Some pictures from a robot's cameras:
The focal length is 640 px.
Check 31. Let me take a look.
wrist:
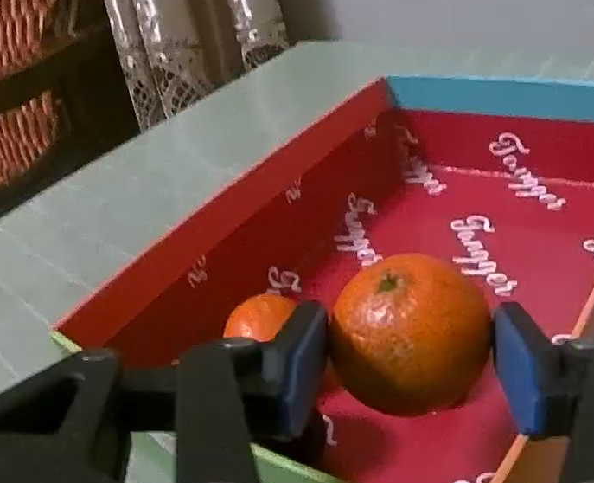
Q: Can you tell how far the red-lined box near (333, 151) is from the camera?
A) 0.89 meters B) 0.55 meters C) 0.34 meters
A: C
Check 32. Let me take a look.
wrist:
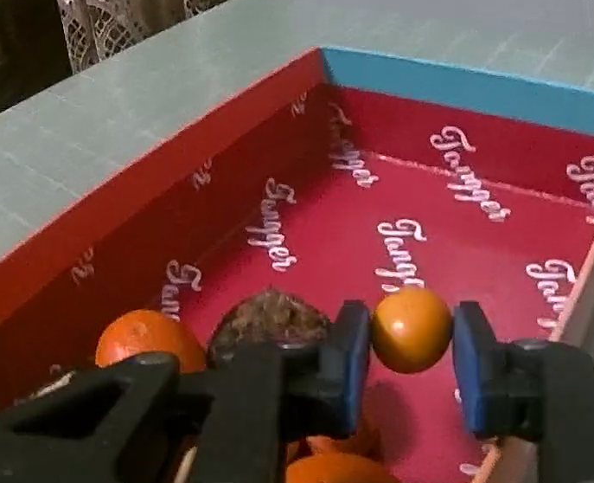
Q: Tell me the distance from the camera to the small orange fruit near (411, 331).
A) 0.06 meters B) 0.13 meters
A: B
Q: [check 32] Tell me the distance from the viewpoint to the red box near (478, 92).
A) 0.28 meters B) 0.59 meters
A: A
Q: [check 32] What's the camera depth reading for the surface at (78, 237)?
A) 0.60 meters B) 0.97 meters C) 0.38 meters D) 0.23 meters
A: D
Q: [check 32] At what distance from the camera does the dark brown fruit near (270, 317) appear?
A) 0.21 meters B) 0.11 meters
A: A
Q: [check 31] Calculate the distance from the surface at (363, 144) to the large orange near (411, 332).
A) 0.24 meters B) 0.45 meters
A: A
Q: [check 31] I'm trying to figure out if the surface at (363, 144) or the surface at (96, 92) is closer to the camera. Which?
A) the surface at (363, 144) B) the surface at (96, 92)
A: A
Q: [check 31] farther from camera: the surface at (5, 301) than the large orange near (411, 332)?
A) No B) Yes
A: B
